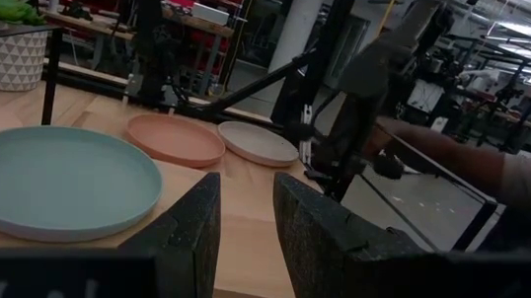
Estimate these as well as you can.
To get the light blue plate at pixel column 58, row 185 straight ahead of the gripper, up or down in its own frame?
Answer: down
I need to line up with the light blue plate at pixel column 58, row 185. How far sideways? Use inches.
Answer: 7.2 inches left
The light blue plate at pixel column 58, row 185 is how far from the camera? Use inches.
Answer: 13.1 inches
